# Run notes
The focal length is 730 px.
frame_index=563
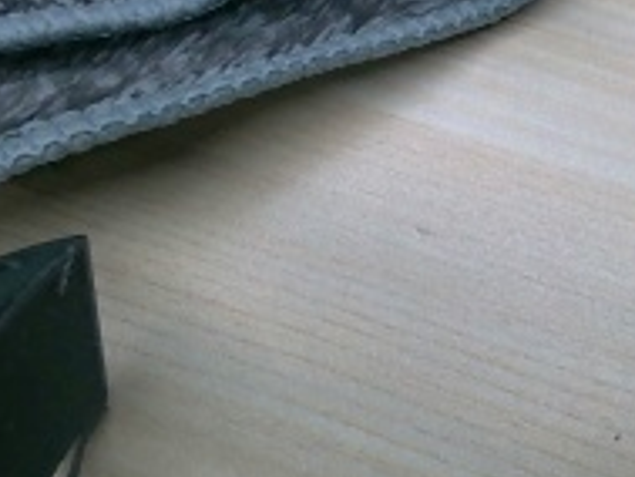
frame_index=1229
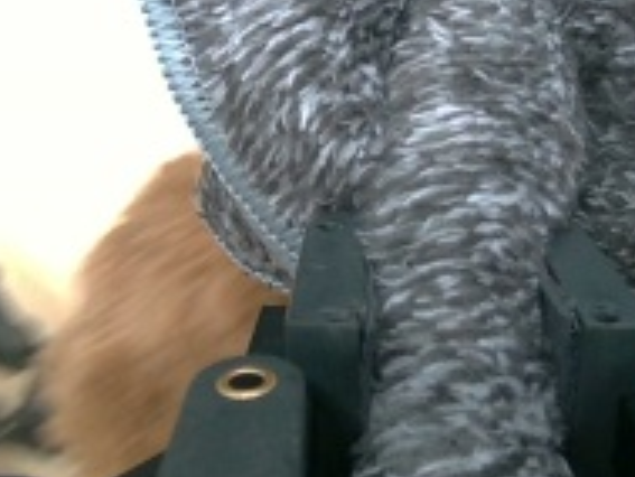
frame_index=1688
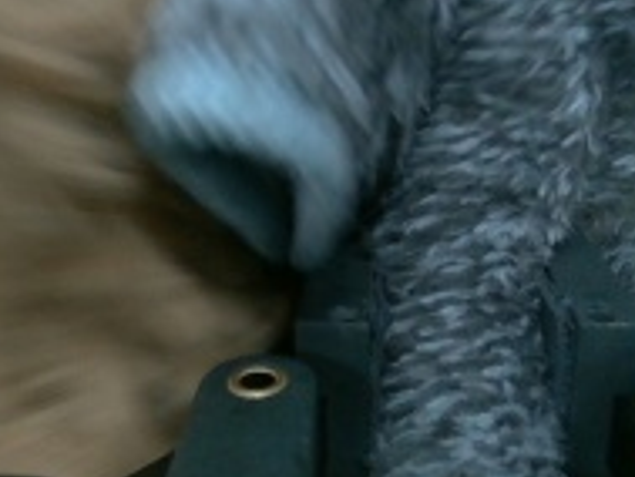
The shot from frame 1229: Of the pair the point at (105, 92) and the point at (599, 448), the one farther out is the point at (105, 92).
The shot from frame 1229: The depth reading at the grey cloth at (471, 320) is 0.08 m.
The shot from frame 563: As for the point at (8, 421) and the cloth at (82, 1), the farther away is the cloth at (82, 1).
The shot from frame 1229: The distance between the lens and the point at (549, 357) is 0.08 m.
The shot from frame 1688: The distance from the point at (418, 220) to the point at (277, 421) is 0.03 m.
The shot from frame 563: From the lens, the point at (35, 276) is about 0.08 m away.
